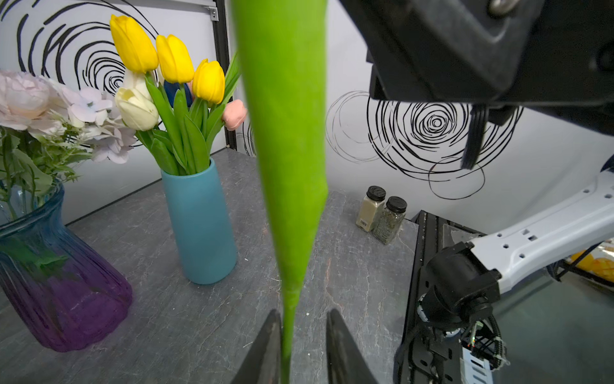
If this shot were printed on clear film and looked at from the back, would the tulip near (176, 61) appear on the left or right of the jar near (372, 208)?
[a] left [b] right
Answer:
[b]
If this photo were rotated a quarter turn counterclockwise, would the purple vase near (69, 295) end up below or above the jar near (372, 208)?
[a] above [b] below
Answer:
[b]
In the camera view, is neither 'the gripper is left of the blue vase near (195, 194)' nor 'the blue vase near (195, 194) is right of the gripper' false?
[a] yes [b] no
Answer:
[b]
Looking at a see-through print of this image from the printed side, is the blue vase near (195, 194) to the left or right of the purple vase near (69, 295)?
[a] right [b] left
Answer:
[a]
Suppose the blue vase near (195, 194) and the jar near (372, 208) were aligned directly in front of the lens, one behind the other. Which would be hidden, the jar near (372, 208) or the blue vase near (195, 194)?
[a] the blue vase [b] the jar
Answer:
[b]
Trimming one side off the image so that the tulip near (176, 61) is cut out, which side goes, the left or right?
[a] right [b] left
Answer:
[b]
